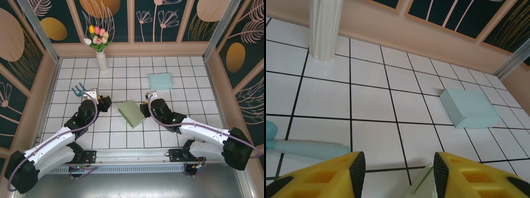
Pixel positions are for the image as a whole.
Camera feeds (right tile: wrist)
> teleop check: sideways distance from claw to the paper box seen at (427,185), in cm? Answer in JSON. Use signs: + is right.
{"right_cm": 4.8}
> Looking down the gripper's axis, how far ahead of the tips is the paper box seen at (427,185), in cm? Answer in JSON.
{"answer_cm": 11.2}
